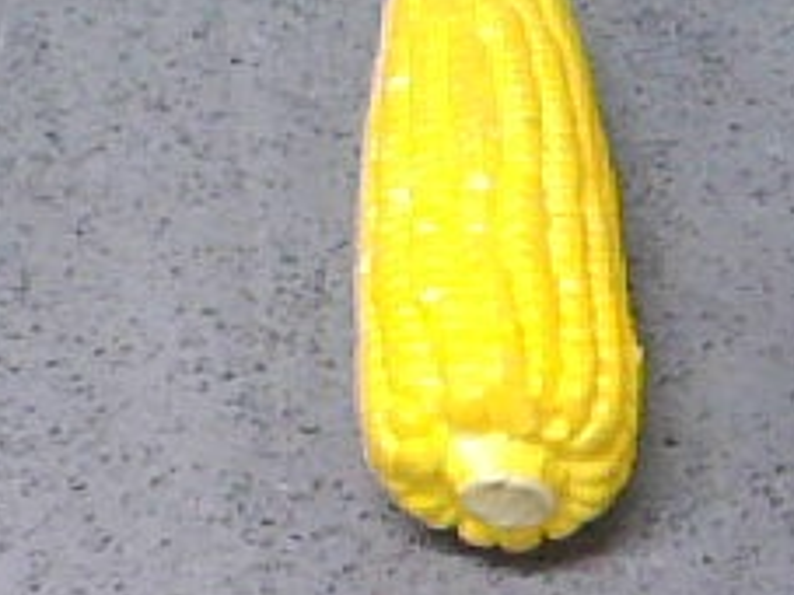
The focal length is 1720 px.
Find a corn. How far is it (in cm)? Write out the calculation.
Pixel: (494, 299)
Edge pixels: (363, 226), (618, 218)
Size in pixels = √((618 - 363)² + (226 - 218)²) = 255 px
Actual size ≈ 4.7 cm
Distance from the camera = focal length × actual size / size in pixels = 1720 × 4.7 / 255 = 31.7 cm
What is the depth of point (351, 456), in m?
0.339
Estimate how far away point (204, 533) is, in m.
0.329
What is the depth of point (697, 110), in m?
0.399
